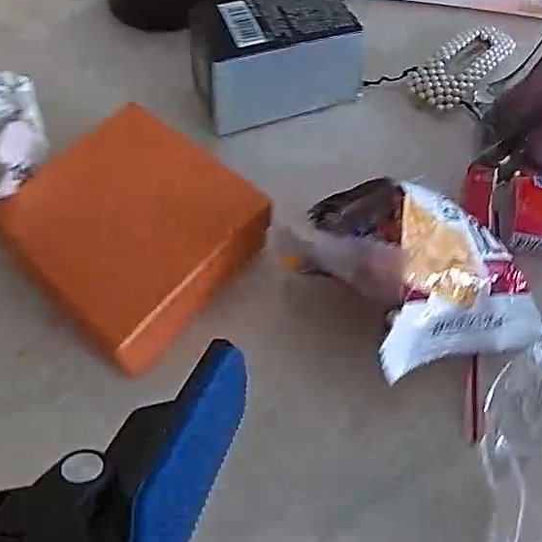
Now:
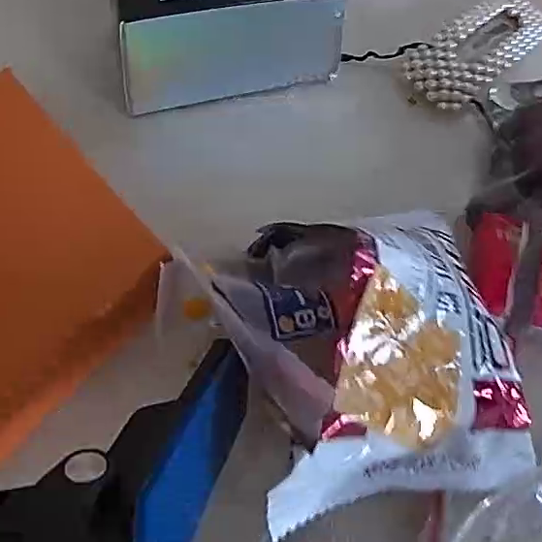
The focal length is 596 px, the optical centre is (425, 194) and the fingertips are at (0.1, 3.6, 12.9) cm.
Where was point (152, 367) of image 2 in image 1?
[270, 286]
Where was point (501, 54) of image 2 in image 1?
[479, 66]
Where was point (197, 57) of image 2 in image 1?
[265, 88]
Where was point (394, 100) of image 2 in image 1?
[405, 108]
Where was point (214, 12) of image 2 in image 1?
[277, 52]
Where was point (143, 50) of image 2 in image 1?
[226, 86]
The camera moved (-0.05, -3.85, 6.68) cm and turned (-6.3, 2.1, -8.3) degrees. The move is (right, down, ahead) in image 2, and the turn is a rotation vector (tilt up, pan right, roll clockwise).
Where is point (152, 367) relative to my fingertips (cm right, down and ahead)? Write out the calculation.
Same point in image 1: (270, 286)
Lens distortion: too large to triangulate
Depth by eye ≈ 12.7 cm
Right of the camera ≈ -6.5 cm
Down from the camera ≈ 4.1 cm
Offset = (right, down, depth) - fingertips = (-6.5, 4.1, 12.7) - (0.1, 3.6, 12.9) = (-6.6, 0.5, -0.2) cm
If I closed now, would that point be between the fingertips? no
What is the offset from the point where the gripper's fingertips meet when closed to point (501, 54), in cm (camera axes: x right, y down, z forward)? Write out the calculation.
Same point in image 1: (479, 66)
Lens distortion: small
With the camera's turn undone = (479, 66) rotated by (6.3, -2.1, 8.3) degrees = (482, 4)
Parallax in y = 4 - 54 = -50 px
Pixels from centre = 4 - 194 = -190 px
Depth = (focal length × move down - pixels from centre × move ahead) / parallax = (596 × (-3.85) - (-190) × 6.68) / (-50) = (-2294.6 - (-1269.2)) / (-50) = -1025.4 / (-50) = 20.5 cm
Right of the camera = (x - centre x) × depth / focal length = (501 - 425) × 20.5 / 596 = 2.6 cm
Down from the camera = (y - centre y) × depth / focal length = (54 - 194) × 20.5 / 596 = -4.8 cm
Offset = (right, down, depth) - fingertips = (2.6, -4.8, 20.5) - (0.1, 3.6, 12.9) = (2.5, -8.4, 7.6) cm
If I closed now, would that point be between the fingertips? no
